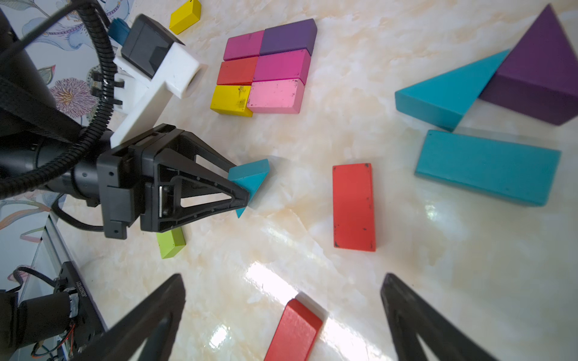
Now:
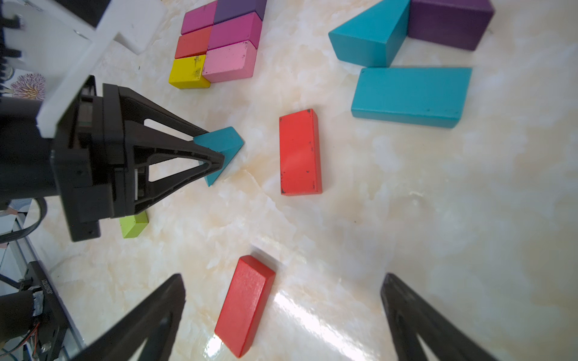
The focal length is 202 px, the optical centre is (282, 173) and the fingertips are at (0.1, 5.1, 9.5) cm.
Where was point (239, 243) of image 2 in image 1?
[283, 283]
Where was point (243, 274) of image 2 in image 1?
[291, 320]
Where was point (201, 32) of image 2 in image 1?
[246, 62]
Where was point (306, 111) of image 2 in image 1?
[364, 165]
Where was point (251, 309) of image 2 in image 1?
[300, 358]
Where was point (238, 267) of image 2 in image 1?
[286, 312]
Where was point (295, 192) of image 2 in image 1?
[349, 247]
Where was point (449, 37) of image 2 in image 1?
[531, 110]
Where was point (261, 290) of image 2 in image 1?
[311, 342]
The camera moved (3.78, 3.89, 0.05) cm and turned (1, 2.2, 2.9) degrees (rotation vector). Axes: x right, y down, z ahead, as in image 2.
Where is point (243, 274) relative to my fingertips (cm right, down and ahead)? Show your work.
In image 1: (291, 320)
Lens distortion: small
Without the rotation = (291, 320) rotated by (-1, -2.2, -2.9) degrees = (291, 325)
Shift in y = 325 − 274 = 51 px
Pixels from centre = 325 − 173 = 152 px
Depth = (focal length × move down − pixels from centre × move ahead) / shift = (202 × 3.89 − 152 × 0.05) / 51 = (785.78 − 7.6) / 51 = 778.18 / 51 = 15.3 cm
Right of the camera ≈ -3.0 cm
Down from the camera ≈ 7.1 cm
Offset = (right, down, depth) − fingertips = (-3.0, 7.1, 15.3) − (0.1, 5.1, 9.5) = (-3.1, 2.0, 5.8) cm
Between the fingers? no
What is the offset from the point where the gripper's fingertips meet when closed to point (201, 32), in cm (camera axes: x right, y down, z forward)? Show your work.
In image 1: (246, 62)
Lens distortion: small, but non-square pixels can throw off triangulation
Depth ≈ 24.0 cm
Right of the camera ≈ -9.6 cm
Down from the camera ≈ -15.5 cm
Offset = (right, down, depth) − fingertips = (-9.6, -15.5, 24.0) − (0.1, 5.1, 9.5) = (-9.7, -20.6, 14.5) cm
Between the fingers? no
